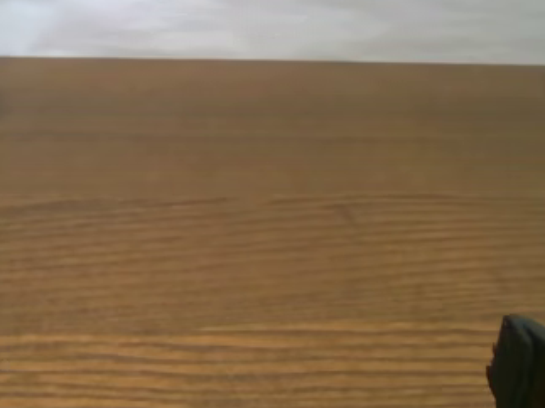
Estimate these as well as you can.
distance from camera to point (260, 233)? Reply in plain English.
From the lens, point (260, 233) is about 38.2 centimeters away.
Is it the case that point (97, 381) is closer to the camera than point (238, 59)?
yes
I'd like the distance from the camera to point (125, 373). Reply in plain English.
The z-distance from the camera to point (125, 373) is 28.0 centimeters.
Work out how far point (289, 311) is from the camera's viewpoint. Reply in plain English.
The depth of point (289, 311) is 32.9 centimeters.
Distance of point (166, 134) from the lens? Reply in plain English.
From the lens, point (166, 134) is about 47.3 centimeters away.
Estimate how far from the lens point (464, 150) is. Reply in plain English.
The distance between the lens and point (464, 150) is 50.3 centimeters.
